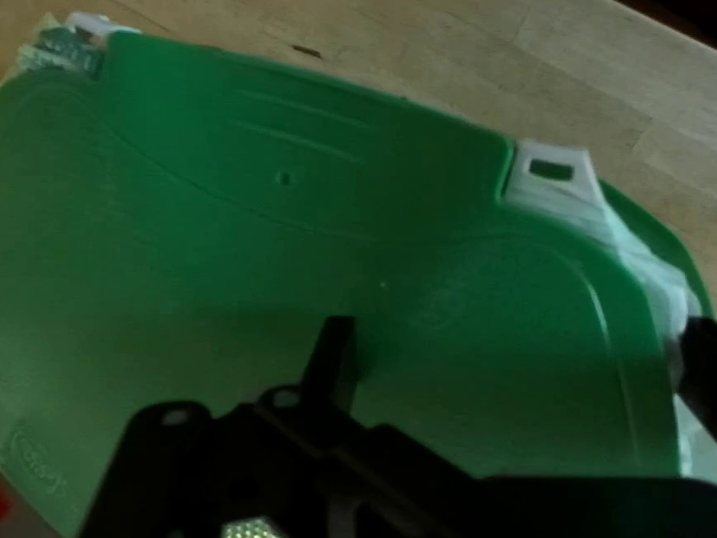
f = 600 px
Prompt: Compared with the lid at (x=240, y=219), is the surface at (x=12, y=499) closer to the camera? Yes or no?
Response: No

